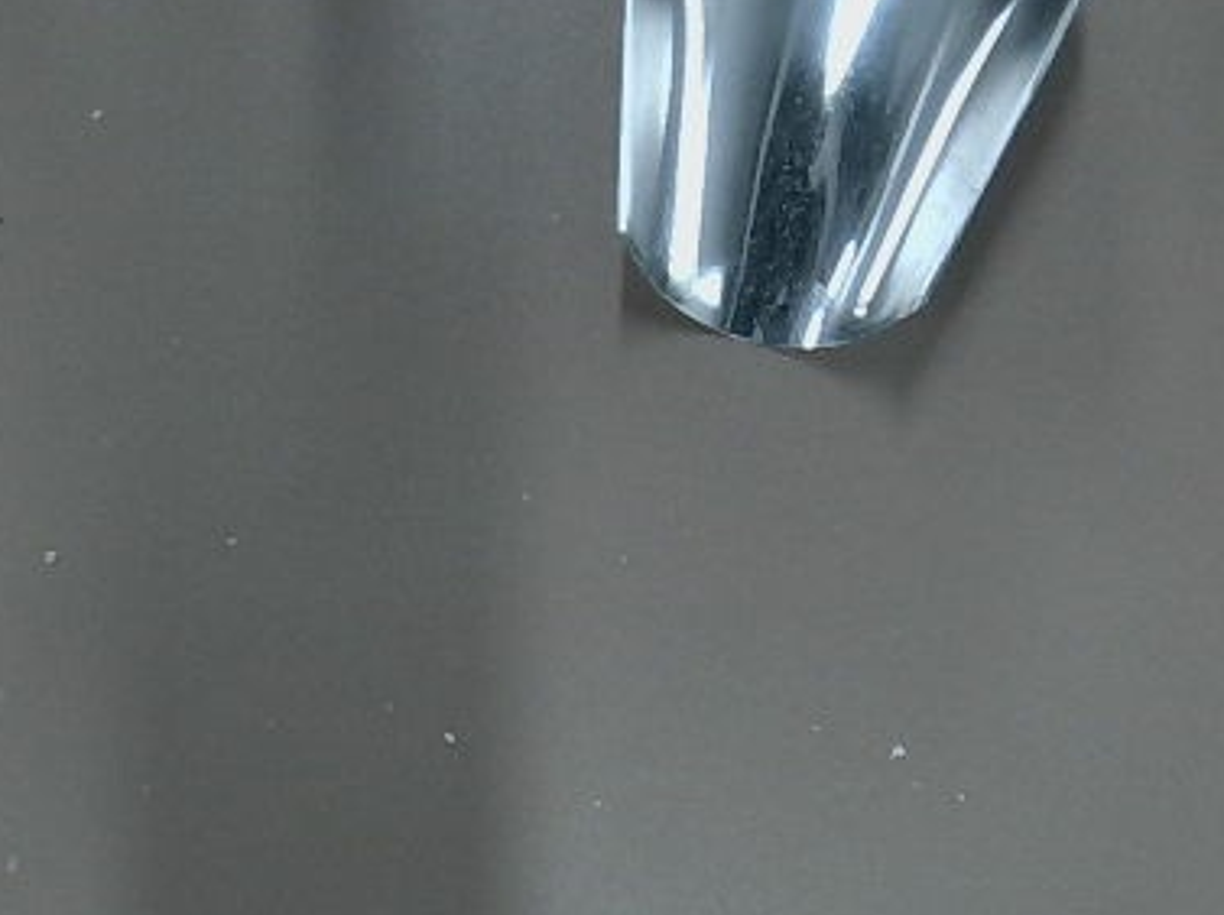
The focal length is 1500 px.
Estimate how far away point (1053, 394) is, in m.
0.34
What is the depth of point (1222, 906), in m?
0.34
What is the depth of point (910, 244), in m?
0.32
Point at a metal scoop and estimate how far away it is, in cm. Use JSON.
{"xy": [861, 69], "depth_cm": 31.3}
